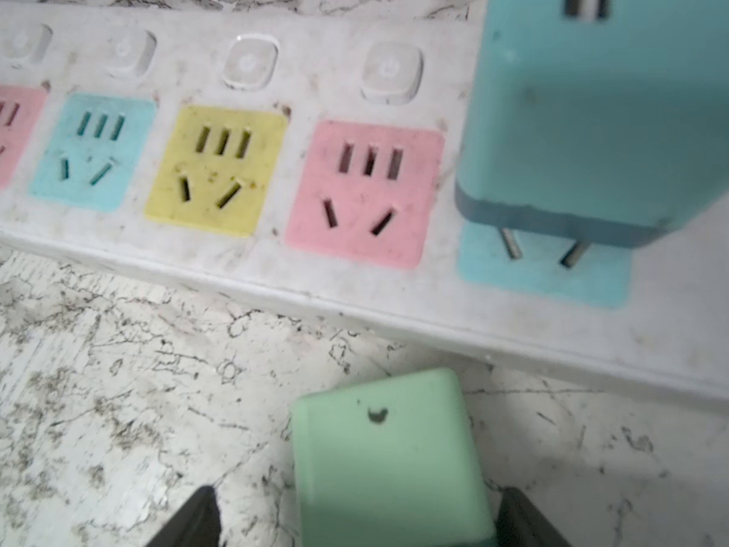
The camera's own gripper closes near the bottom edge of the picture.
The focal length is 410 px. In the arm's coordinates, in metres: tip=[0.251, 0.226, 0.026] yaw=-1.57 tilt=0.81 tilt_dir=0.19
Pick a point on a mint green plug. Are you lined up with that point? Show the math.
Mint green plug: at (393, 472)
Going straight down, the gripper lands at: (365, 515)
Gap right in the picture ~ 0.008 m
Gap up in the picture ~ 0.010 m
Picture right, in the arm's axes = (cos(yaw), sin(yaw)) = (cos(-1.57), sin(-1.57)) = (0.001, -1.000)
Picture up, in the arm's axes = (-sin(yaw), cos(yaw)) = (1.000, 0.001)
Move = gap right * picture right + gap up * picture up = 0.008 * (0.001, -1.000) + 0.010 * (1.000, 0.001) = (0.010, -0.008) m
New position = tip + move = (0.251, 0.226) + (0.010, -0.008) = (0.261, 0.218) m
Length of the move = sqrt(0.010**2 + (-0.008)**2) = 0.013 m
Lined up (within 0.02 m)? 0.013 < 0.02, so yes
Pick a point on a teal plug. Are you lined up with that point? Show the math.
Teal plug: at (664, 88)
Going straight down, the gripper lands at: (365, 515)
Gap right in the picture ~ 0.046 m
Gap up in the picture ~ 0.052 m
Picture right, in the arm's axes = (cos(yaw), sin(yaw)) = (cos(-1.57), sin(-1.57)) = (0.001, -1.000)
Picture up, in the arm's axes = (-sin(yaw), cos(yaw)) = (1.000, 0.001)
Move = gap right * picture right + gap up * picture up = 0.046 * (0.001, -1.000) + 0.052 * (1.000, 0.001) = (0.052, -0.046) m
New position = tip + move = (0.251, 0.226) + (0.052, -0.046) = (0.303, 0.180) m
Length of the move = sqrt(0.052**2 + (-0.046)**2) = 0.069 m
Lined up (within 0.02 m)? 0.069 >= 0.02, so no
